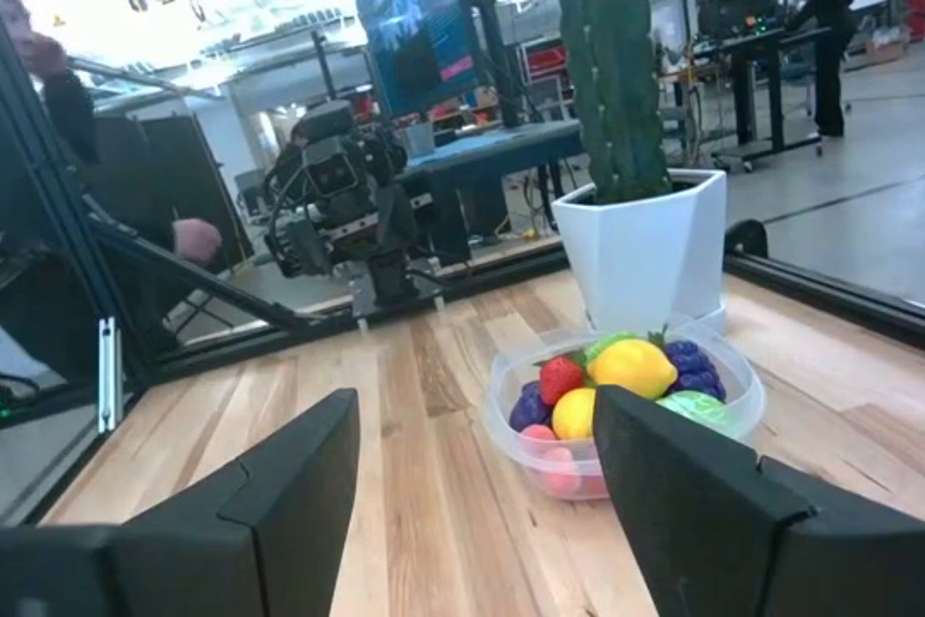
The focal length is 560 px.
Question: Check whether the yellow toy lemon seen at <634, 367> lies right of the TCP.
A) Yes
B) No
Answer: A

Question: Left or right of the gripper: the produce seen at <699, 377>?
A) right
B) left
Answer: A

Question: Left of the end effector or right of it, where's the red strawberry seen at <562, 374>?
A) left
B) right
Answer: B

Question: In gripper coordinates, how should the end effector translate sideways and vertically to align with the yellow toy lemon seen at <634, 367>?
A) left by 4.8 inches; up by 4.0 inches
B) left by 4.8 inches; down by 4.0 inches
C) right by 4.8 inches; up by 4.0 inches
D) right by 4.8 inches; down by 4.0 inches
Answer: D

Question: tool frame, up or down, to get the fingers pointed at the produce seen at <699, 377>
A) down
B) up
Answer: A

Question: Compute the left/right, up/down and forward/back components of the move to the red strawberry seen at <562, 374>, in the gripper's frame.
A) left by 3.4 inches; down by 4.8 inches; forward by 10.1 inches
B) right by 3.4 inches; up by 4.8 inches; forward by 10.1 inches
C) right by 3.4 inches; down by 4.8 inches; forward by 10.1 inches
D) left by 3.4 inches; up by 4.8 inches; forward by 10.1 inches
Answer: C

